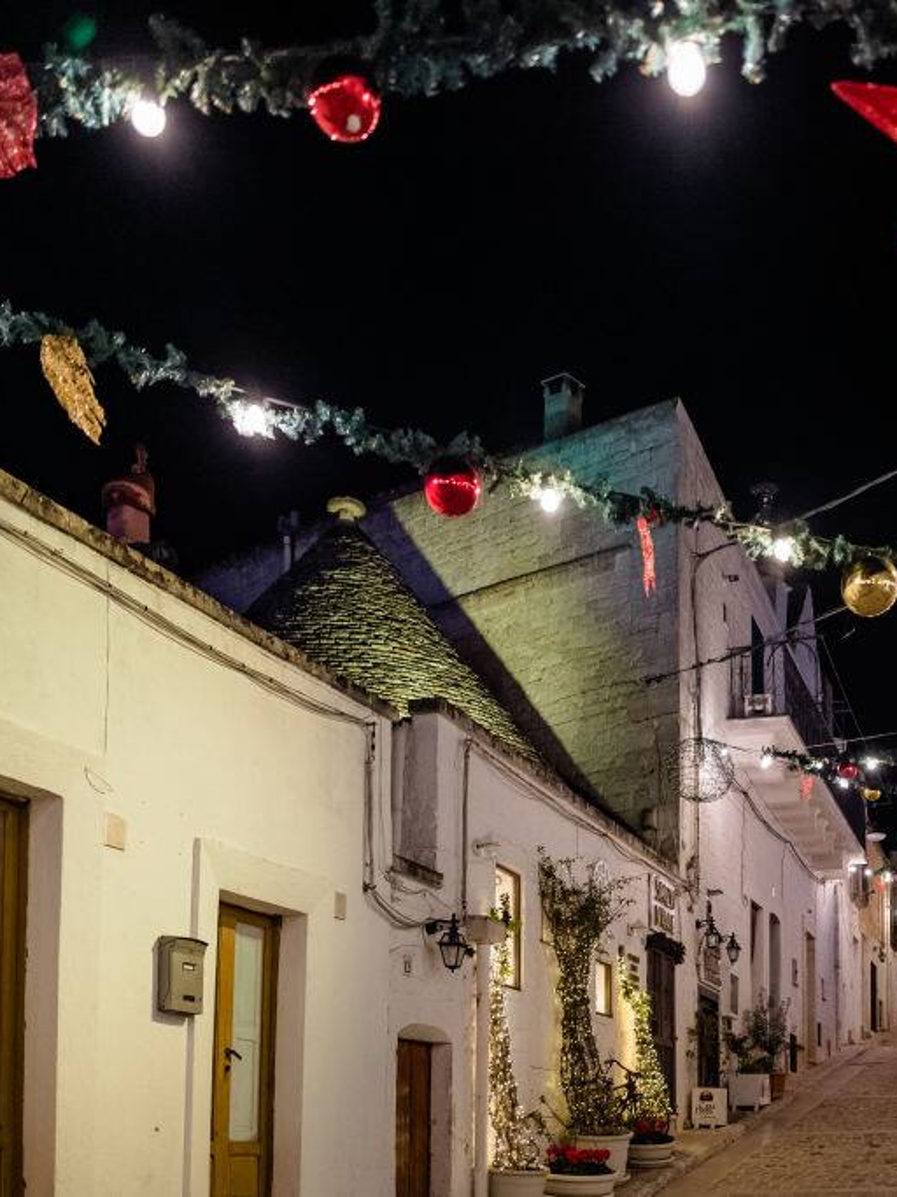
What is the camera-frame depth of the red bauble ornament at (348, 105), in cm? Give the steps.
Opposite edges: (307, 108), (381, 108)
Physical span parallel to the image plane: about 24.2 cm
Span in pixels = 381 - 307 = 74 px
Focal length: about 1530 px
Depth = focal length * physical span / span in pixels = 1530 * 24.2 / 74 = 500.4 cm
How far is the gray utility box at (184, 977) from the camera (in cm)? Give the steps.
Opposite edges: (182, 936), (177, 1017)
Physical span parallel to the image plane: about 38.5 cm
Span in pixels = sqrt((182 - 177)^2 + (1017 - 936)^2) = 81 px
Depth = focal length * physical span / span in pixels = 1530 * 38.5 / 81 = 727.2 cm
